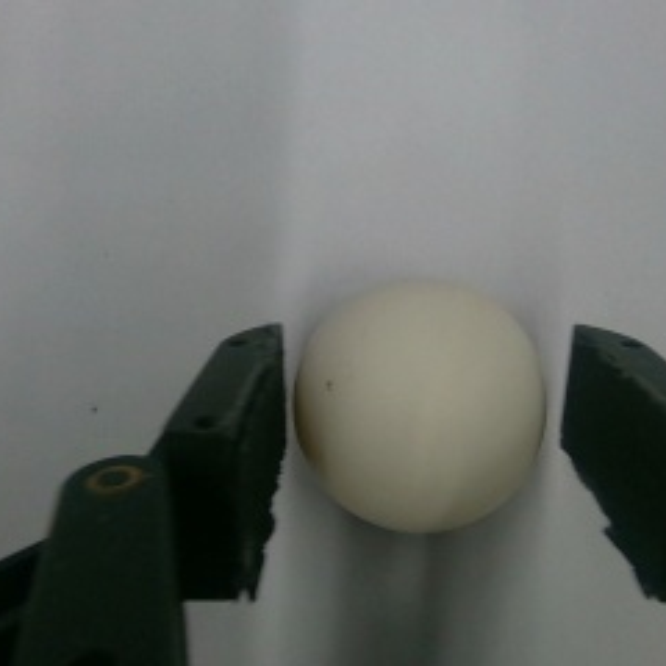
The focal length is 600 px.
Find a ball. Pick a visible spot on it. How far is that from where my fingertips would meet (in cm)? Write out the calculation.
Where the fingertips would meet: at (429, 367), depth ≈ 11.2 cm
Ball: at (420, 406), depth ≈ 7.2 cm
Ahead = object depth - fingertip depth = 7.2 - 11.2 = -4.0 cm
Right of the fingertips ≈ -0.5 cm
Down from the fingertips ≈ 0.2 cm
Straight-line distance = √(ahead² + right² + down²) = √((-4.0)² + (-0.5)² + 0.2²) = 4.0 cm
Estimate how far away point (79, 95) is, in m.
0.121
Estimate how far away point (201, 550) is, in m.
0.067
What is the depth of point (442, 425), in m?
0.072
